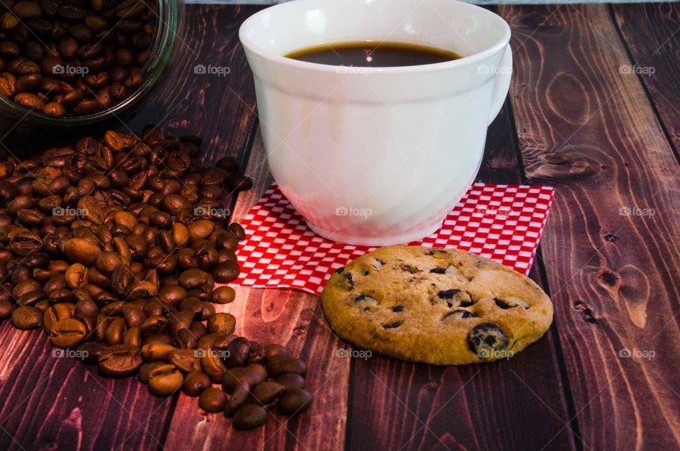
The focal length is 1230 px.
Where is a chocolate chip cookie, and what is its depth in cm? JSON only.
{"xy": [435, 305], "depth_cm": 34.8}
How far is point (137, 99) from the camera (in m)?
0.439
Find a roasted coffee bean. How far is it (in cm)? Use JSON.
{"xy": [120, 361], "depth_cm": 33.6}
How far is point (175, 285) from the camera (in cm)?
36.2
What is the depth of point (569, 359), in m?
0.341
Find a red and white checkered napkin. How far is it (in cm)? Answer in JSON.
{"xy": [462, 228], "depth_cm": 40.0}
